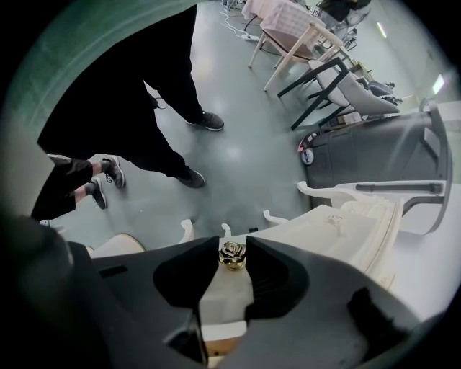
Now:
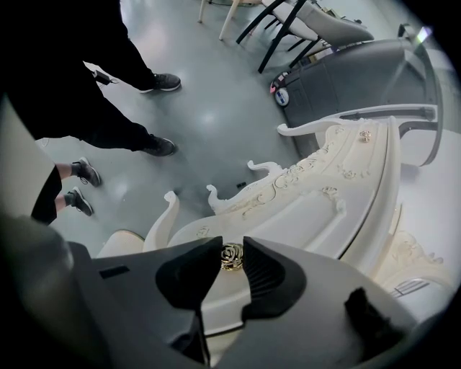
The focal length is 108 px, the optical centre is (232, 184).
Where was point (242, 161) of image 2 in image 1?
[259, 208]
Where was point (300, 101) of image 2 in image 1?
[323, 164]
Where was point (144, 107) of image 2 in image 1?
[185, 139]
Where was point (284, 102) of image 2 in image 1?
[308, 162]
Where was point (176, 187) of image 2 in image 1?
[192, 216]
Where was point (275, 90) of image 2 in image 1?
[303, 149]
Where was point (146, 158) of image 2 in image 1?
[175, 184]
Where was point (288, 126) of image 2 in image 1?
[307, 184]
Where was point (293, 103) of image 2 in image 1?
[316, 164]
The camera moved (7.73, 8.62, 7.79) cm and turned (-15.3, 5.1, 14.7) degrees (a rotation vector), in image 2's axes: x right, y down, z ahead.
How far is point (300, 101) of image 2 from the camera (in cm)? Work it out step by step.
Same point in image 1: (323, 164)
Lens distortion: too large to triangulate
Depth ≈ 57.5 cm
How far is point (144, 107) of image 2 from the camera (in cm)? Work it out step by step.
Same point in image 1: (185, 139)
Lens distortion: too large to triangulate
Depth ≈ 49.1 cm
